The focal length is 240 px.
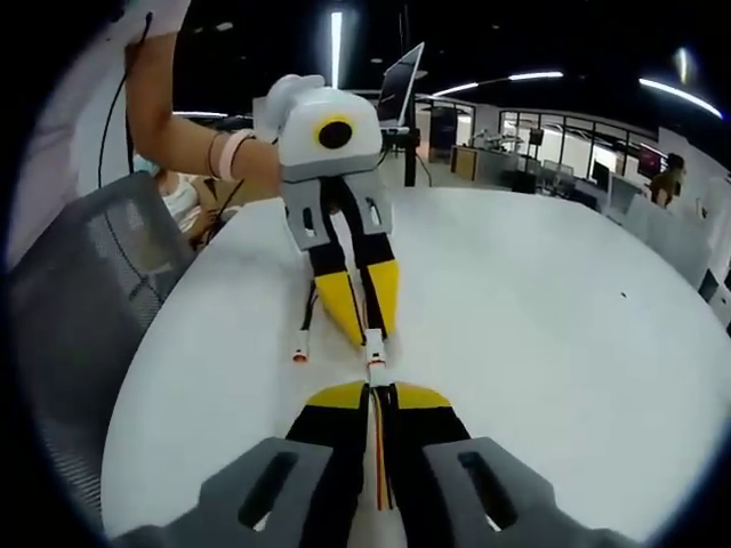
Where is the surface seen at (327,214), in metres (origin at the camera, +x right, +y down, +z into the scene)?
(-0.035, -0.048, 0.175)

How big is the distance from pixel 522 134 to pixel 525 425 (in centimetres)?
642.5

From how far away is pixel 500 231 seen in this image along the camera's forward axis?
1.179ft

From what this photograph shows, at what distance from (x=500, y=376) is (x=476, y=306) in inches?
3.01

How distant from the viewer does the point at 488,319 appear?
191 mm

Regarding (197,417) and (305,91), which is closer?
(197,417)

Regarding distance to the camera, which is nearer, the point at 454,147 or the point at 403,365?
the point at 403,365

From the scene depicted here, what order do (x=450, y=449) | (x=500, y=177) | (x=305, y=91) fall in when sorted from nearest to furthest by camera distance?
(x=450, y=449) < (x=305, y=91) < (x=500, y=177)

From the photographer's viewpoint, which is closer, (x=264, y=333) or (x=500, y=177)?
(x=264, y=333)

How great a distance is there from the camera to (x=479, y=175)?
4.231 metres

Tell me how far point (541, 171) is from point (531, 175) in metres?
0.634

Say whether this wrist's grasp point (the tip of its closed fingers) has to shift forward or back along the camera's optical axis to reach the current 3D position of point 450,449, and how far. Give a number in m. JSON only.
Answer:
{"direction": "back", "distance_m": 0.074}

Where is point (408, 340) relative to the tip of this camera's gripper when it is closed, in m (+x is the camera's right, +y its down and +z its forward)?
(0.015, -0.008, 0.047)

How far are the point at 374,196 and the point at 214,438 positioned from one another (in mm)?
203

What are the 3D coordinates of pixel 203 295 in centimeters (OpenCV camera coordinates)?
(-18.6, 1.9, 21.7)

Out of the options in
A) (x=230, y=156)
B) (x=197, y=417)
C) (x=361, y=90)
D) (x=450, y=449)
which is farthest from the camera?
(x=361, y=90)

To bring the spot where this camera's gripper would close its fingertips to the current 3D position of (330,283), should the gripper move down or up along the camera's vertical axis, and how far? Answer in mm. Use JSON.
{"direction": "up", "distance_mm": 52}

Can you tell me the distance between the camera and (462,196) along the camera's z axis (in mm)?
539

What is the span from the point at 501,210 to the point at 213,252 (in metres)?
0.555

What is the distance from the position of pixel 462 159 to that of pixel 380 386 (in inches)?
208.87

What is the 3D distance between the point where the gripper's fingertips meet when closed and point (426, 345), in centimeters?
5.2

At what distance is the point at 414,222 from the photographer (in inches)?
14.85

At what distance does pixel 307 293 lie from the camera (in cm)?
22.2

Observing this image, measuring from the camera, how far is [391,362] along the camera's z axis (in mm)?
158

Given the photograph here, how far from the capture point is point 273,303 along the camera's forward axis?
210mm

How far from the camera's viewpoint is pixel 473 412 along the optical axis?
4.81 inches

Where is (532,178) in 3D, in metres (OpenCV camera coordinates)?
(3.105, -1.930, 3.662)
